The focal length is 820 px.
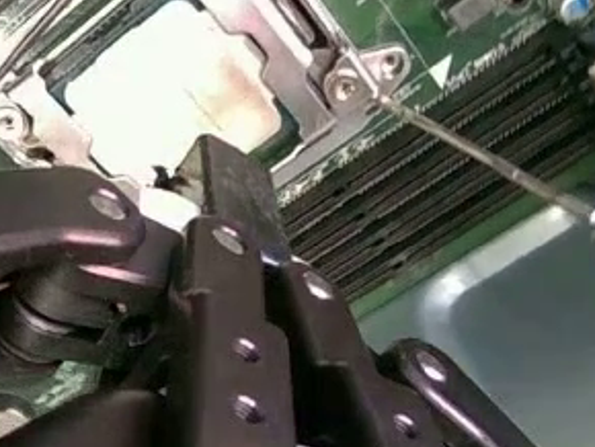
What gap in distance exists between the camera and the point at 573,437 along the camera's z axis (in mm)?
189

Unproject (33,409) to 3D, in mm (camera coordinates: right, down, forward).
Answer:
(-83, 59, 248)

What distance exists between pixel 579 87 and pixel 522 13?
2.4 centimetres

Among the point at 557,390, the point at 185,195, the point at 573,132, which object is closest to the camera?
the point at 185,195

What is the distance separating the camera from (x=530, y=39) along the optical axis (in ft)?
0.693

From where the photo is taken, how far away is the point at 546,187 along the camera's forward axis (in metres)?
0.233

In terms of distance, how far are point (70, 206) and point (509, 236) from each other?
16.2cm

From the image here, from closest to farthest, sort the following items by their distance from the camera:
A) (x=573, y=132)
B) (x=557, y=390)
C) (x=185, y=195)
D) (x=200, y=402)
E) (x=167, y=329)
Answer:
(x=200, y=402) < (x=167, y=329) < (x=185, y=195) < (x=557, y=390) < (x=573, y=132)

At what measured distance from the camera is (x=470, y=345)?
22.5cm

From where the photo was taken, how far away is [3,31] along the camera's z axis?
0.186m

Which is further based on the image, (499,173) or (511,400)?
(499,173)

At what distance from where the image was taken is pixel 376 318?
24.7 centimetres

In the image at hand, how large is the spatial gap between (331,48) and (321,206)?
43mm

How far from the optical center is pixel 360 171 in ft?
0.725

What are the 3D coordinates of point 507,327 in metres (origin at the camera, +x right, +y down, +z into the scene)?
(0.054, 0.027, 0.223)

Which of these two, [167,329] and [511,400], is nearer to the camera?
[167,329]

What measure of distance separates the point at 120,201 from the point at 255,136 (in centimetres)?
9.2

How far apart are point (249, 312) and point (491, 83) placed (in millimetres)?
132

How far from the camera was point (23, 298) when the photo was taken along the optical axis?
103 millimetres

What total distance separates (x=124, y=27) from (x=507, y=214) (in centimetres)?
11.8

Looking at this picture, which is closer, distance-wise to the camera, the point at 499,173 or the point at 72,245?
the point at 72,245

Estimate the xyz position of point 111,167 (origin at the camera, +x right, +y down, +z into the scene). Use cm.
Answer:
(-4.7, -1.4, 20.3)

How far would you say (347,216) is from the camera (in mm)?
227
